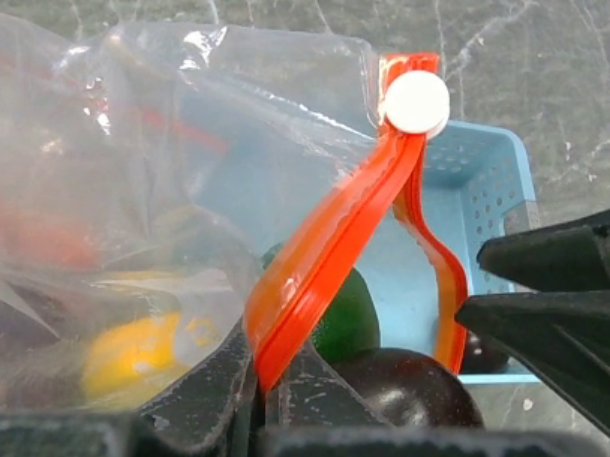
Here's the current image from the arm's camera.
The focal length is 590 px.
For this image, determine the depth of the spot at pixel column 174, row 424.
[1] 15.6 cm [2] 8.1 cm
[2]
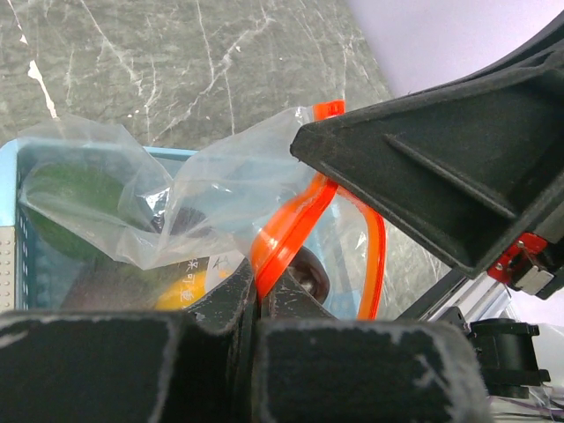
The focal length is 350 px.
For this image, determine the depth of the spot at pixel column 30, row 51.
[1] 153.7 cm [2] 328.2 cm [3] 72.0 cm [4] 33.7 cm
[4]
